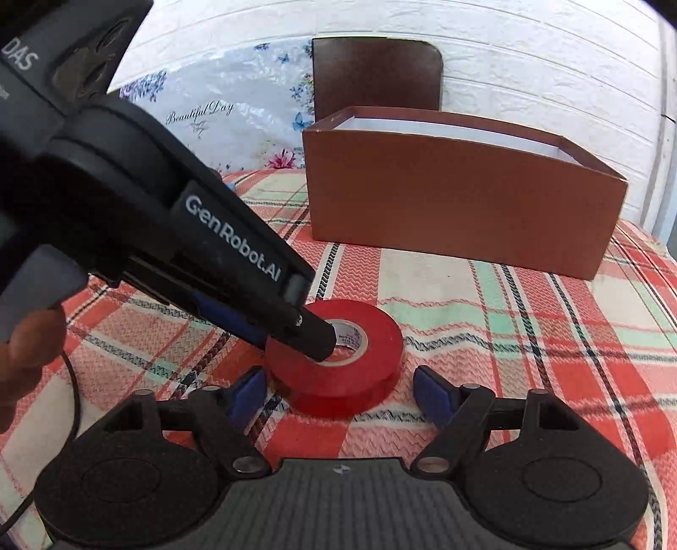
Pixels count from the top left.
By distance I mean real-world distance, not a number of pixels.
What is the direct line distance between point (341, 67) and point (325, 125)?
It comes to 10.0 in.
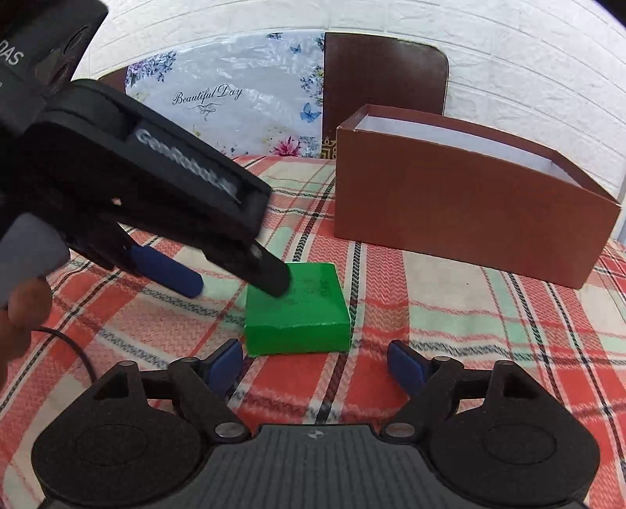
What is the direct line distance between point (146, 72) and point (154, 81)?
It comes to 1.5 in.
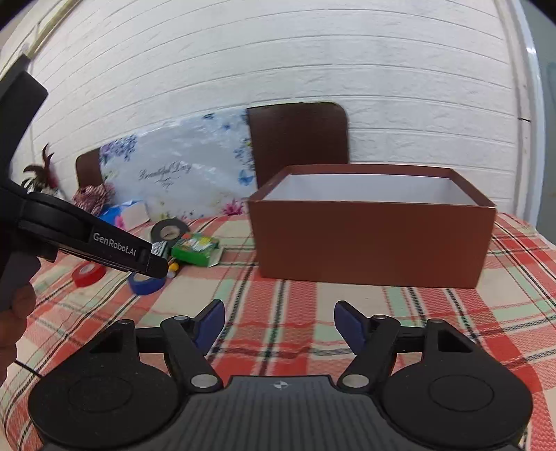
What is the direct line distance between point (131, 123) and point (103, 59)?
It comes to 10.3 in.
